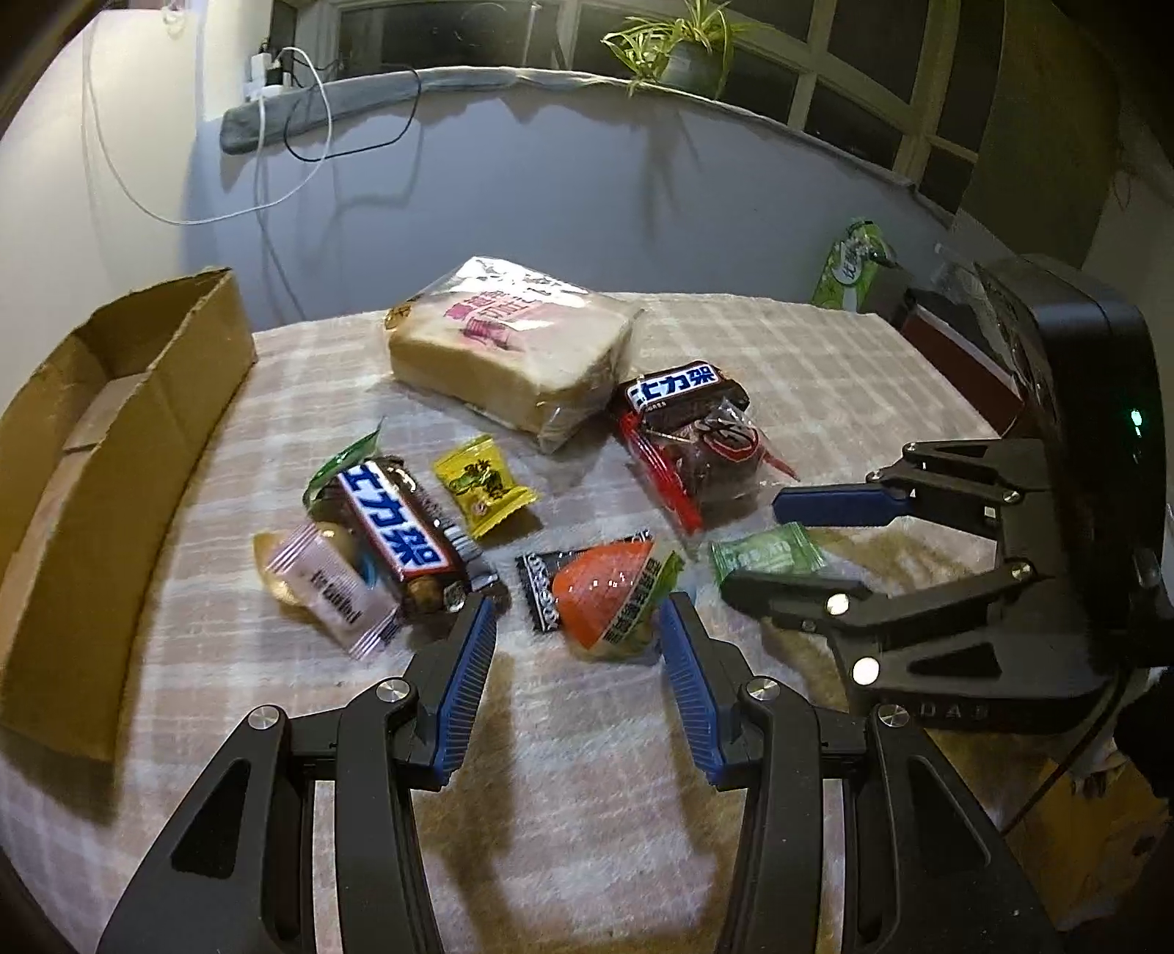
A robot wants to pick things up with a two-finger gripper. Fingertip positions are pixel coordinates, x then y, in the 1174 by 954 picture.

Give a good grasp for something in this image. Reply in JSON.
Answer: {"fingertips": [[249, 605], [456, 497]]}

